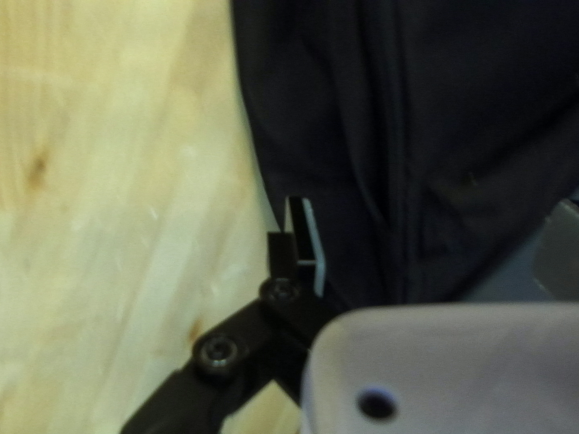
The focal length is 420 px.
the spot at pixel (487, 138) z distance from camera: 0.330 metres
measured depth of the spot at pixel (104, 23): 0.200 metres
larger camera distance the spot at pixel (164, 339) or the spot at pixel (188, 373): The spot at pixel (164, 339)
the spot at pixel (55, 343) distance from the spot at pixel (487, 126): 0.334 metres
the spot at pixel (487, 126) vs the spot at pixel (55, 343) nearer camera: The spot at pixel (55, 343)
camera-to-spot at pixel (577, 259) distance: 0.146 metres
